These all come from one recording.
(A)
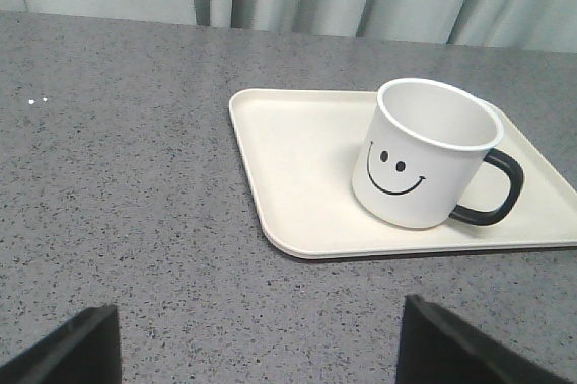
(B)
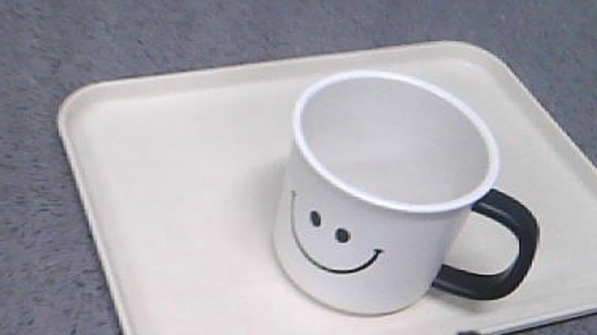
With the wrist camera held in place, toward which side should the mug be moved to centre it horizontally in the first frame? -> left
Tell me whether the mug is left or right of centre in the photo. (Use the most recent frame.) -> right
